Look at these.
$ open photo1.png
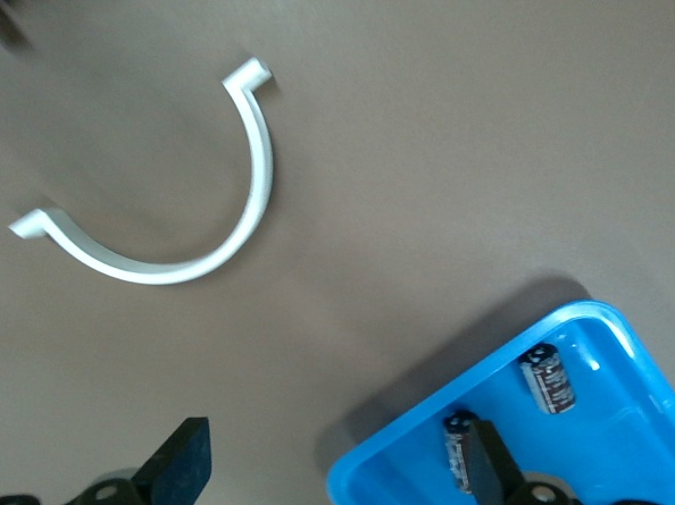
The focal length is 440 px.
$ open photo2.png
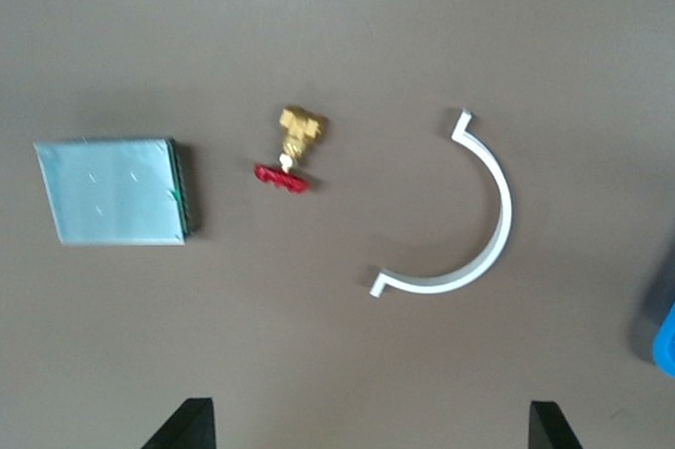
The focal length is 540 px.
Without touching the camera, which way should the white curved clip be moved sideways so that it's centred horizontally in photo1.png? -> Right
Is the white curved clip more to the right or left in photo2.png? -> Right
